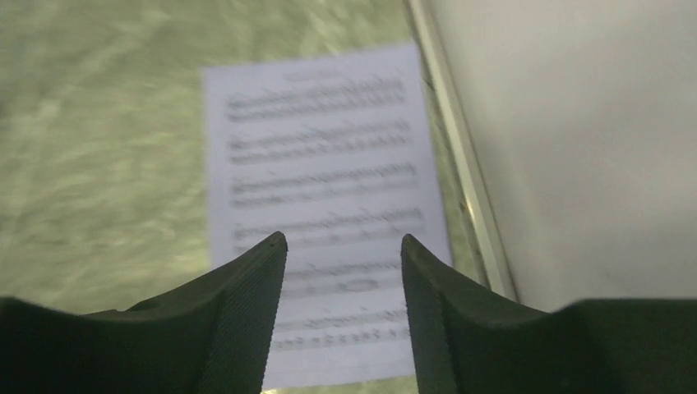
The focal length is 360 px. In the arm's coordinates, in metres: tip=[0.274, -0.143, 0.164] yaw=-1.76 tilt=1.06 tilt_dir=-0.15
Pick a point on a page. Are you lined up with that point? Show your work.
Page: pixel (323, 162)
Where the gripper would land if lowered vertically: (360, 251)
Offset right in the image ~ -0.035 m
Offset up in the image ~ 0.081 m
Image right, in the arm's axes = (cos(yaw), sin(yaw)) = (cos(-1.76), sin(-1.76)) = (-0.188, -0.982)
Image up, in the arm's axes = (-sin(yaw), cos(yaw)) = (0.982, -0.188)
Move = offset right * image right + offset up * image up = -0.035 * (-0.188, -0.982) + 0.081 * (0.982, -0.188) = (0.086, 0.019) m
Target = tip + move = (0.274, -0.143) + (0.086, 0.019) = (0.360, -0.124) m
Distance to move = sqrt(0.086**2 + 0.019**2) = 0.088 m
Lined up (within 0.02 m)? 0.088 >= 0.02, so no
